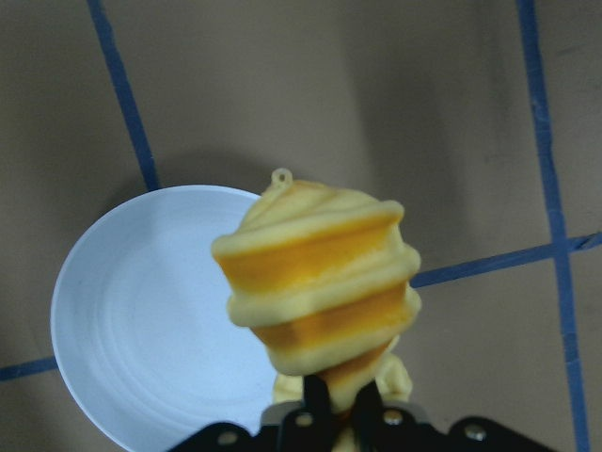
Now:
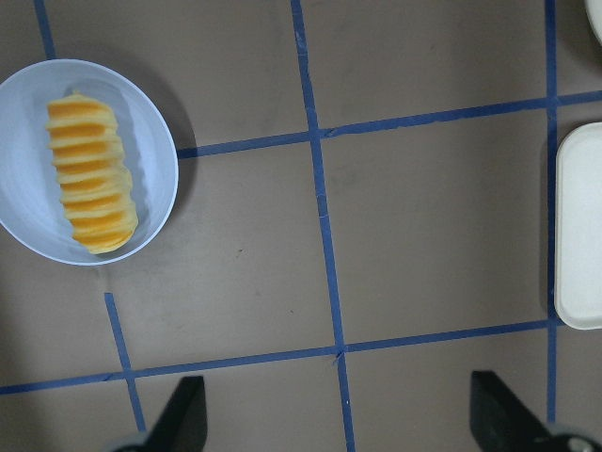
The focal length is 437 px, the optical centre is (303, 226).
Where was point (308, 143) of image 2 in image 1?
[550, 261]
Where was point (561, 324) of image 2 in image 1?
out of view
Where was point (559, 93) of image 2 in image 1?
out of view
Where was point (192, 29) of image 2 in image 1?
[370, 116]
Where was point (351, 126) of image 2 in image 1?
out of view
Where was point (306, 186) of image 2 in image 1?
[546, 324]
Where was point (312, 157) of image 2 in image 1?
[557, 281]
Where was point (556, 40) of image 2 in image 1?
out of view
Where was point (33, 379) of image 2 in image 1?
out of view
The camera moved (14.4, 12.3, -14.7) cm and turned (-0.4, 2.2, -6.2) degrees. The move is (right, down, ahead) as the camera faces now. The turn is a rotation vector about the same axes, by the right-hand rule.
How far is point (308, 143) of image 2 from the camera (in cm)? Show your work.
In image 1: (550, 261)
Lens distortion: small
Without the rotation = (550, 261) rotated by (0.4, -2.2, 6.2) degrees = (523, 282)
Disparity in x = 523 − 308 = 215 px
Pixels from centre = 523 − 303 = 220 px
Depth = (focal length × move right − pixels from centre × move ahead) / disparity = (437 × 14.4 − 220 × (-14.7)) / 215 = (6292.8 − (-3234)) / 215 = 9526.8 / 215 = 44.3 cm
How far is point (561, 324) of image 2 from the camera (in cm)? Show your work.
In image 1: out of view, so can't triangulate
Depth by eye ≈ 48.7 cm
